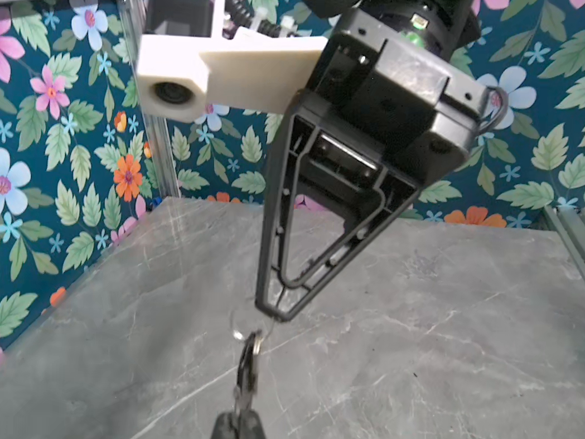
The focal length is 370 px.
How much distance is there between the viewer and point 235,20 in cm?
18.1

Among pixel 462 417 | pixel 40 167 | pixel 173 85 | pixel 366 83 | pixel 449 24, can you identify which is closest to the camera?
pixel 366 83

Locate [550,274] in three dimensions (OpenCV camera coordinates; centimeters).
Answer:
(34.6, 7.1, 56.6)

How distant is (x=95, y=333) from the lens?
47.8 centimetres

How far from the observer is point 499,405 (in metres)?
0.406

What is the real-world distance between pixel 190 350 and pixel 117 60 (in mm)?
519

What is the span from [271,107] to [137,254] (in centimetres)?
52.1

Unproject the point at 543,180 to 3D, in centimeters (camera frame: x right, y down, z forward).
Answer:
(40.7, -6.0, 68.4)

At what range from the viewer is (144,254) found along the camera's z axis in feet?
2.054

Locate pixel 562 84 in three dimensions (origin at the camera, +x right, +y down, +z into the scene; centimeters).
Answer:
(38.7, -18.4, 60.9)

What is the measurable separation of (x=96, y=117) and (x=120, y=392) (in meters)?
0.443

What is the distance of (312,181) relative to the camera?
0.179 m

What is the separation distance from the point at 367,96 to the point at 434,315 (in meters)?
0.415

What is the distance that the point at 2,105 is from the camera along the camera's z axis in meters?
0.456

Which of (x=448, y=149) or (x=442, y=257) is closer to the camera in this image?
(x=448, y=149)

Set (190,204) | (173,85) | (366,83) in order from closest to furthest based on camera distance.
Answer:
1. (366,83)
2. (173,85)
3. (190,204)

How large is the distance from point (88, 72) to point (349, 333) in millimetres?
568

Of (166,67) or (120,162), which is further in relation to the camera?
(120,162)

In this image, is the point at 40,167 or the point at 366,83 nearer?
the point at 366,83

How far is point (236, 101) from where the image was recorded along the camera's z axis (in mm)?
186

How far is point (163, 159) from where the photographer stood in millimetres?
799

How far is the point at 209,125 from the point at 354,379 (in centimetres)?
54.2

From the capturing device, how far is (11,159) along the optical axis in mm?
474
